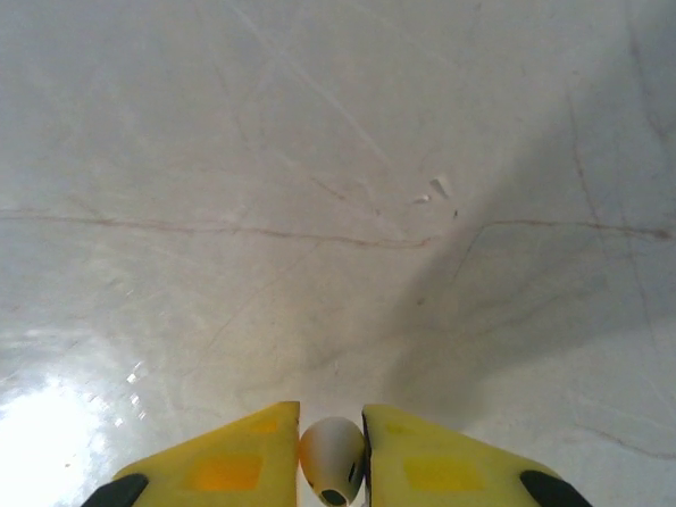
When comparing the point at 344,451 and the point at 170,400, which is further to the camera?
the point at 170,400

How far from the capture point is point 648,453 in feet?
0.305

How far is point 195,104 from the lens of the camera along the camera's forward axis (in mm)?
70

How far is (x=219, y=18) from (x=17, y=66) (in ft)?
0.120

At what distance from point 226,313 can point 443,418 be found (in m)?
0.052

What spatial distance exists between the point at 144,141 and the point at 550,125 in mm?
64

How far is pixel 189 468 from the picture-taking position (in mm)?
65

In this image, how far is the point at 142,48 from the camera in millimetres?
67

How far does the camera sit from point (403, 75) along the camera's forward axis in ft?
0.210

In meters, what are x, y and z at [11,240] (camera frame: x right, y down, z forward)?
(-0.068, -0.003, 0.090)

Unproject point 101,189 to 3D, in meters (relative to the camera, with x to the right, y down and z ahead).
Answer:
(-0.044, -0.012, 0.081)

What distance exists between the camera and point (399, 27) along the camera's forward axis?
0.201 feet

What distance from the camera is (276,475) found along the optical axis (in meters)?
0.063

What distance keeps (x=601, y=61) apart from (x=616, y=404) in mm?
65

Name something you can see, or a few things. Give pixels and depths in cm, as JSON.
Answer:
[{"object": "desk", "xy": [308, 190], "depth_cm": 7.5}, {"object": "earbud", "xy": [333, 459], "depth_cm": 8.2}]

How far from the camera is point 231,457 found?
0.069 meters

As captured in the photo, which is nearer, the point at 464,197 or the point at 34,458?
the point at 464,197

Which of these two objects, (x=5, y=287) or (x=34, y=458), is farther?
(x=34, y=458)
